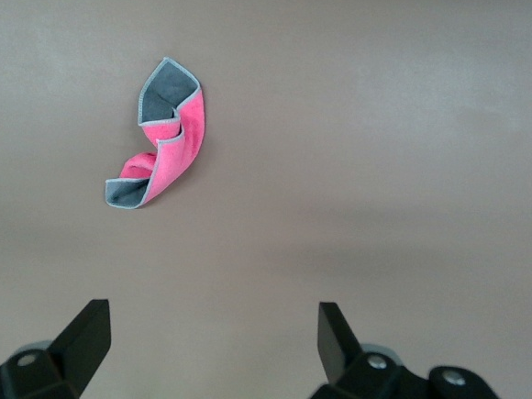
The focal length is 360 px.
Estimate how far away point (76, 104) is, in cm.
54.3
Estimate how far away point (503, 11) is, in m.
0.544
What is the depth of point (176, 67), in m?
0.530
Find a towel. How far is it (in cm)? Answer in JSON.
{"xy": [171, 121], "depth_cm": 48.3}
